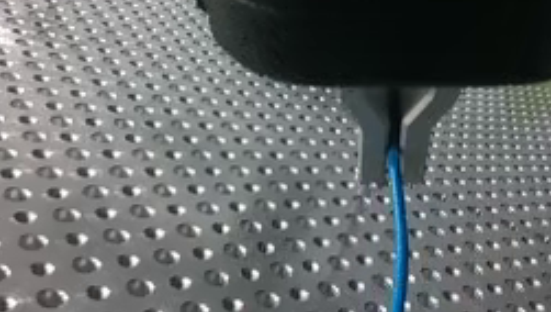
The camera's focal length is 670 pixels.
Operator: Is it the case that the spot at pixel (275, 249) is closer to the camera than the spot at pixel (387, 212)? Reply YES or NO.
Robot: YES
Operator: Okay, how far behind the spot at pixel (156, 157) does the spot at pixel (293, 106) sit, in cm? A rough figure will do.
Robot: About 10 cm
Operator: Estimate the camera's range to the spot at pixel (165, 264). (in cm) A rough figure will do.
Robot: About 25 cm
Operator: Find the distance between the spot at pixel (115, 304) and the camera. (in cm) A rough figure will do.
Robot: About 22 cm
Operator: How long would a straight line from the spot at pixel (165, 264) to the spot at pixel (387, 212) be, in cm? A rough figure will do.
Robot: About 13 cm
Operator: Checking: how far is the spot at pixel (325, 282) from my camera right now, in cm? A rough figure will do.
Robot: About 27 cm
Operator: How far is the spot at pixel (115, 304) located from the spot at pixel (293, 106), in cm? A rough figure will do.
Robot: About 22 cm
